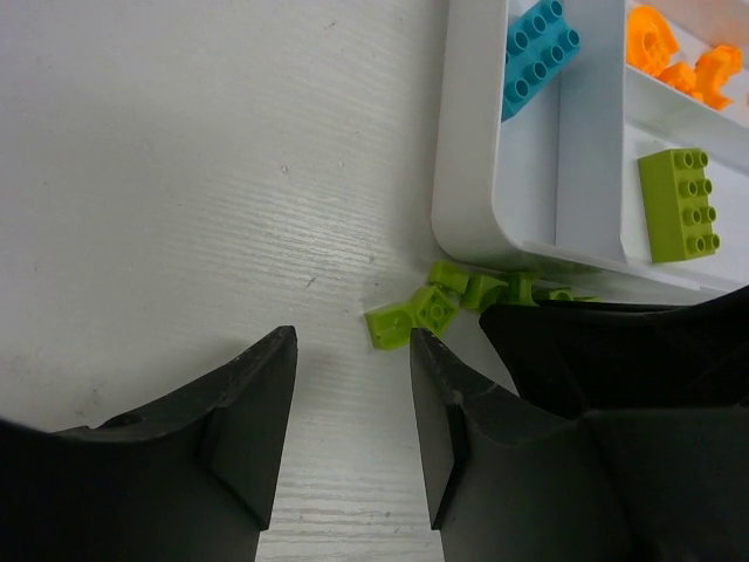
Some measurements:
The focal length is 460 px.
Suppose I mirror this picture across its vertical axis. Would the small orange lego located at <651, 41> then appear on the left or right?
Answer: left
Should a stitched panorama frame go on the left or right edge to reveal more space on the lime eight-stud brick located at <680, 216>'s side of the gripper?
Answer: right
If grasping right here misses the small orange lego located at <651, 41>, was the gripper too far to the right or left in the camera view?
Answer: left
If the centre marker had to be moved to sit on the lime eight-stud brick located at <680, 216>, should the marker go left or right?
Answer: right
